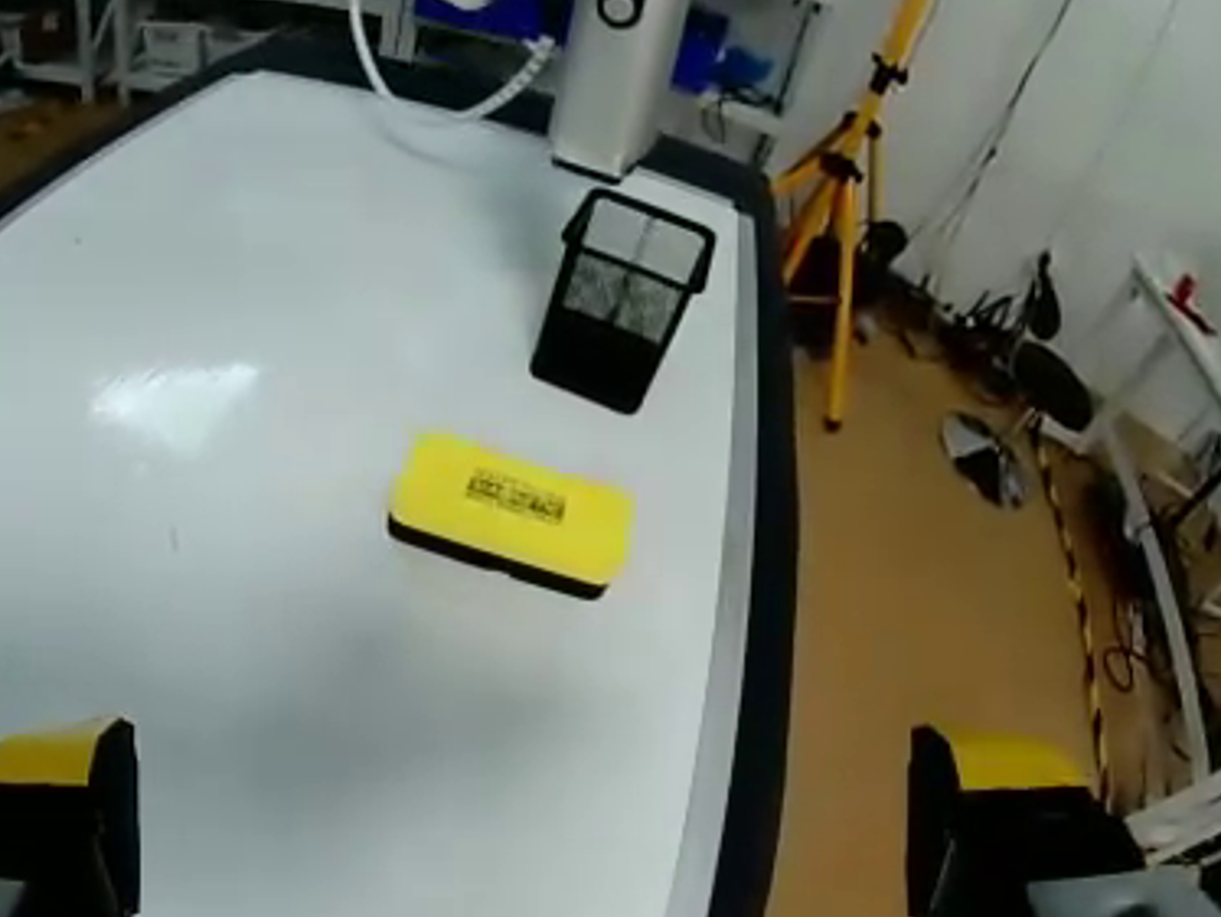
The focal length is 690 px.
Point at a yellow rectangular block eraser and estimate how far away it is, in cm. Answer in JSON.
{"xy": [475, 504], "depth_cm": 31.0}
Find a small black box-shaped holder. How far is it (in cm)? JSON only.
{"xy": [631, 272], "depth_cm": 34.6}
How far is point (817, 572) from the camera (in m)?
1.387
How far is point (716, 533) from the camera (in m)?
0.362
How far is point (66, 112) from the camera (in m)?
2.126
